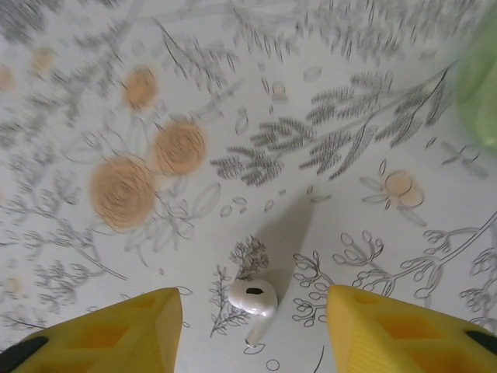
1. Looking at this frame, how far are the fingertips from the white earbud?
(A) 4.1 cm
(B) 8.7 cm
(A) 4.1 cm
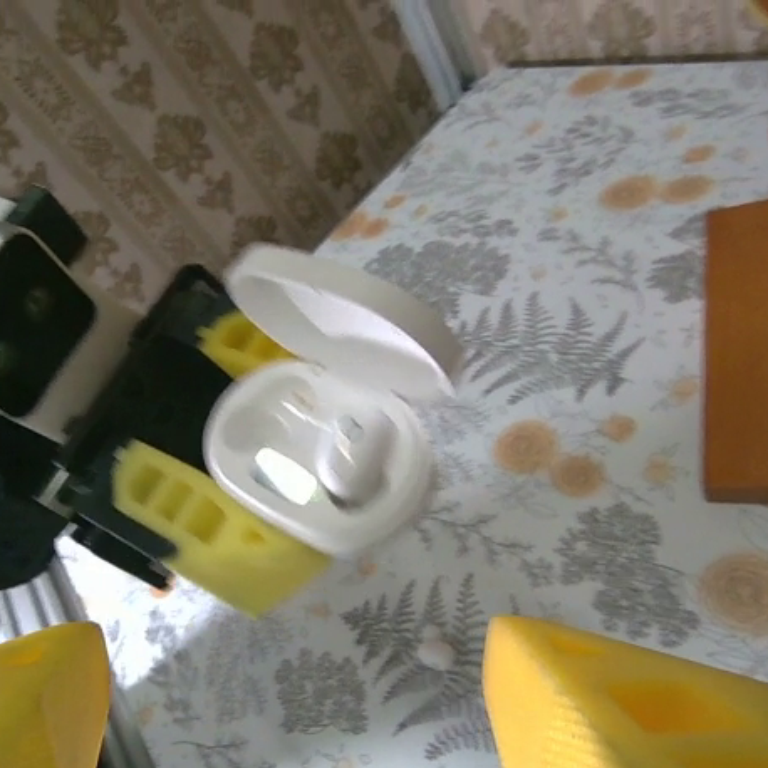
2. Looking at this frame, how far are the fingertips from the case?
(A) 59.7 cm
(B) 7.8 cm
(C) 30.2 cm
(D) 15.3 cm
(B) 7.8 cm
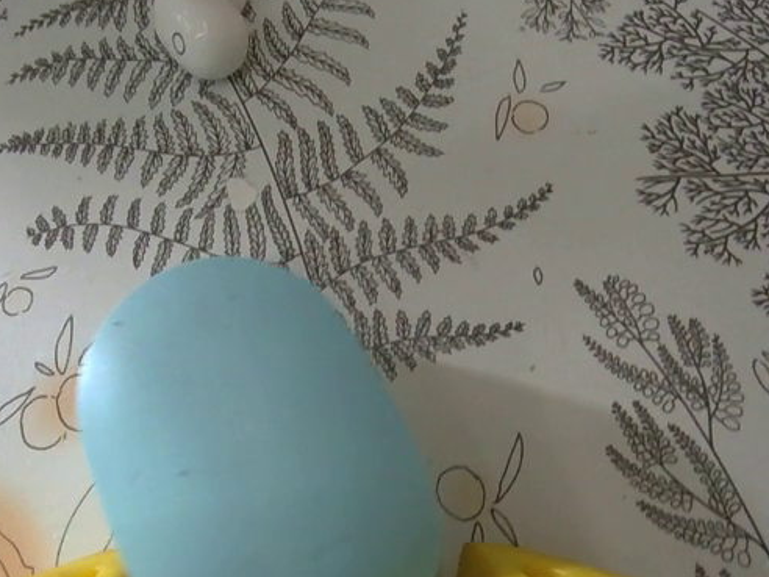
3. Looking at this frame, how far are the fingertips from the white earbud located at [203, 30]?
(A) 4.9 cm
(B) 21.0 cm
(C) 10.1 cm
(C) 10.1 cm
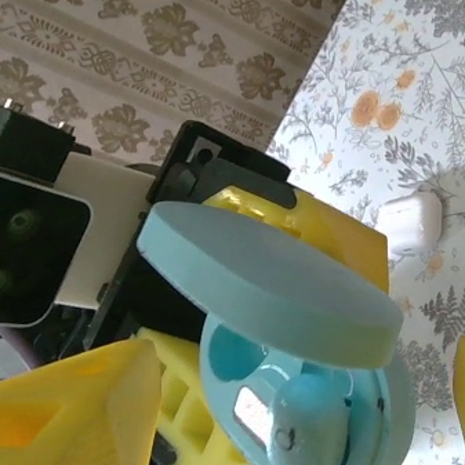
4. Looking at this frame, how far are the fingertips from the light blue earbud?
1.6 cm
